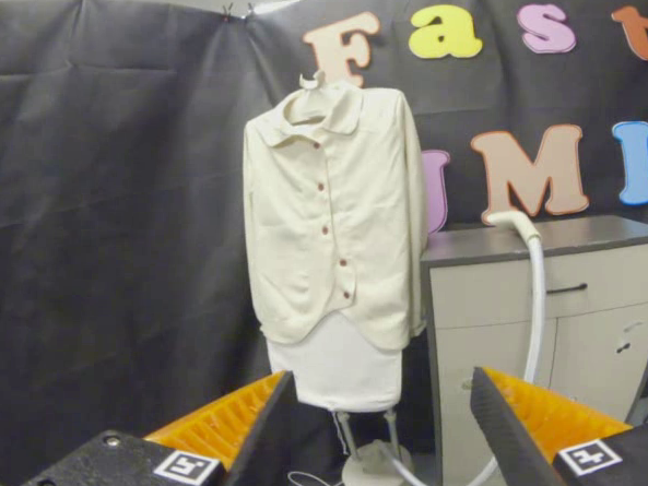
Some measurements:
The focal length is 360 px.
- Check if the spot at pixel (110,389) is closer to camera than the spot at pixel (392,275). True or false?
= False
- How far is the spot at pixel (568,375) away from the spot at pixel (628,134)? I need it in inches. Digits only.
= 33.6
- the depth at the spot at pixel (568,375)? I need it in inches. Digits only.
= 22.1
- what is distance between the spot at pixel (216,156) and the spot at pixel (392,275)
I need it in inches. Digits only.
= 30.9
- Depth of the spot at pixel (438,72) minus depth of the spot at pixel (381,227)? I need it in inches. Digits only.
= 9.3
- Camera distance of the spot at pixel (628,134)? I need it in inches. Digits only.
= 29.7
- Distance of the spot at pixel (216,156) from the lens? I need it in inches. Digits only.
= 45.2
